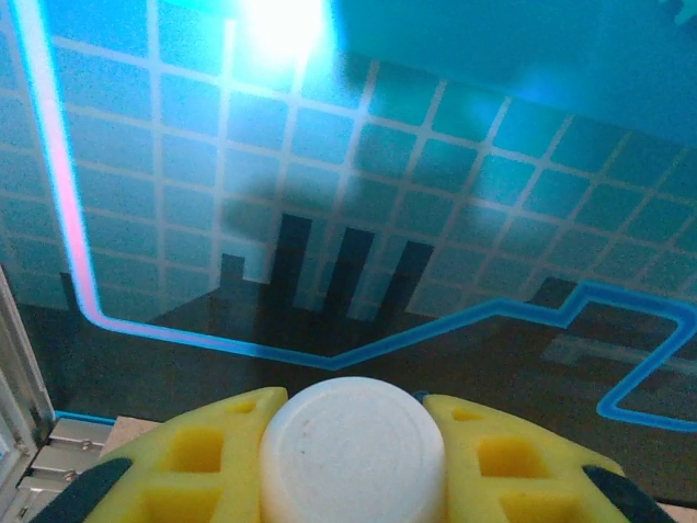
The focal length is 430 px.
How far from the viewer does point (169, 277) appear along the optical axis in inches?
12.55

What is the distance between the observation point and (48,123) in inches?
9.58

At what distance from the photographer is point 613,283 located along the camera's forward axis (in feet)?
1.019

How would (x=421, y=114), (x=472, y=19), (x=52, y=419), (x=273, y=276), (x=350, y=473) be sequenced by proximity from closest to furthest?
(x=350, y=473)
(x=472, y=19)
(x=421, y=114)
(x=273, y=276)
(x=52, y=419)

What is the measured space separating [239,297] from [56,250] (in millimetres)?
134

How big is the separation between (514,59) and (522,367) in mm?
261

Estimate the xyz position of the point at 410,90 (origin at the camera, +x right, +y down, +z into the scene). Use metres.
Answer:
(0.033, -0.092, 0.228)

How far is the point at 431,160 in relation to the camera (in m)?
0.254

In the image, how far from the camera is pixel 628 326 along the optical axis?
338 mm

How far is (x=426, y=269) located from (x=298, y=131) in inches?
5.22

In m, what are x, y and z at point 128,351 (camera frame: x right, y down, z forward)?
(-0.195, 0.080, 0.377)

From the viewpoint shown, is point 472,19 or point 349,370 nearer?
point 472,19

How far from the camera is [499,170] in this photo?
25.7cm

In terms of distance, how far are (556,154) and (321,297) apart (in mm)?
187

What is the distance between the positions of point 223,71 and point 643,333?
0.365 m

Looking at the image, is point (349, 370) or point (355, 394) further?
point (349, 370)

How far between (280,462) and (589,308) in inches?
12.90

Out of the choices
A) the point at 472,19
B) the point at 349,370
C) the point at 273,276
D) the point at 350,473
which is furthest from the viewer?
the point at 349,370

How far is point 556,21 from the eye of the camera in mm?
205

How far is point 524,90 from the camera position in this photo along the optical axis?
226 mm

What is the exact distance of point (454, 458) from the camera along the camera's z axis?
0.066 metres

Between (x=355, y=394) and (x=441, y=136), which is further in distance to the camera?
(x=441, y=136)

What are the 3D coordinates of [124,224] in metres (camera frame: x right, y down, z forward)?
(-0.153, -0.025, 0.288)
